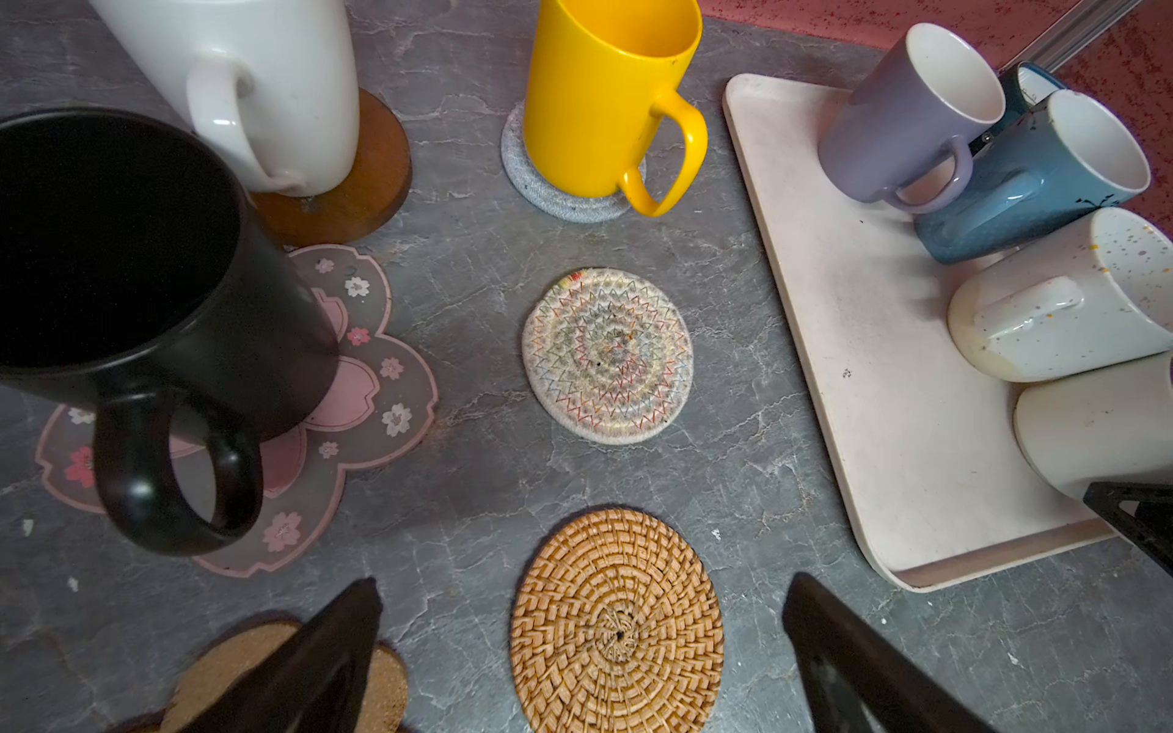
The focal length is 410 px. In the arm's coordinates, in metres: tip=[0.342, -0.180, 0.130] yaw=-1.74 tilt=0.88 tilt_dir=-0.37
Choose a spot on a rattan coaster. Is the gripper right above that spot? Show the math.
Rattan coaster: at (616, 650)
Spot straight below the gripper: (519, 572)
Offset right in the picture: about 0.047 m
Offset up in the picture: about -0.033 m
Picture right, in the arm's axes = (cos(yaw), sin(yaw)) = (cos(-1.74), sin(-1.74)) = (-0.168, -0.986)
Picture up, in the arm's axes = (-sin(yaw), cos(yaw)) = (0.986, -0.168)
Move = offset right * picture right + offset up * picture up = 0.047 * (-0.168, -0.986) + (-0.033) * (0.986, -0.168) = (-0.040, -0.041) m
Target = tip + move = (0.342, -0.180) + (-0.040, -0.041) = (0.302, -0.221) m
Distance to move = sqrt((-0.040)^2 + (-0.041)^2) = 0.057 m
Lined up (within 0.02 m)? 0.057 >= 0.02, so no
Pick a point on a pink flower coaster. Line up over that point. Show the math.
Pink flower coaster: at (368, 423)
Spot straight below the gripper: (519, 572)
Offset right in the picture: about -0.078 m
Offset up in the picture: about 0.064 m
Picture right, in the arm's axes = (cos(yaw), sin(yaw)) = (cos(-1.74), sin(-1.74)) = (-0.168, -0.986)
Picture up, in the arm's axes = (-sin(yaw), cos(yaw)) = (0.986, -0.168)
Move = offset right * picture right + offset up * picture up = -0.078 * (-0.168, -0.986) + 0.064 * (0.986, -0.168) = (0.076, 0.066) m
Target = tip + move = (0.342, -0.180) + (0.076, 0.066) = (0.418, -0.114) m
Distance to move = sqrt(0.076^2 + 0.066^2) = 0.101 m
Already lined up (within 0.02 m)? 0.101 >= 0.02, so no
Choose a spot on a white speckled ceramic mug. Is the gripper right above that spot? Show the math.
White speckled ceramic mug: at (1069, 309)
Spot straight below the gripper: (519, 572)
Offset right in the picture: about 0.325 m
Offset up in the picture: about 0.136 m
Picture right, in the arm's axes = (cos(yaw), sin(yaw)) = (cos(-1.74), sin(-1.74)) = (-0.168, -0.986)
Picture up, in the arm's axes = (-sin(yaw), cos(yaw)) = (0.986, -0.168)
Move = offset right * picture right + offset up * picture up = 0.325 * (-0.168, -0.986) + 0.136 * (0.986, -0.168) = (0.079, -0.343) m
Target = tip + move = (0.342, -0.180) + (0.079, -0.343) = (0.421, -0.523) m
Distance to move = sqrt(0.079^2 + (-0.343)^2) = 0.352 m
Lined up (within 0.02 m)? 0.352 >= 0.02, so no
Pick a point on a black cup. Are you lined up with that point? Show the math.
Black cup: at (168, 360)
Spot straight below the gripper: (519, 572)
Offset right in the picture: about -0.111 m
Offset up in the picture: about 0.056 m
Picture right, in the arm's axes = (cos(yaw), sin(yaw)) = (cos(-1.74), sin(-1.74)) = (-0.168, -0.986)
Picture up, in the arm's axes = (-sin(yaw), cos(yaw)) = (0.986, -0.168)
Move = offset right * picture right + offset up * picture up = -0.111 * (-0.168, -0.986) + 0.056 * (0.986, -0.168) = (0.074, 0.100) m
Target = tip + move = (0.342, -0.180) + (0.074, 0.100) = (0.416, -0.080) m
Distance to move = sqrt(0.074^2 + 0.100^2) = 0.124 m
Lined up (within 0.02 m)? 0.124 >= 0.02, so no
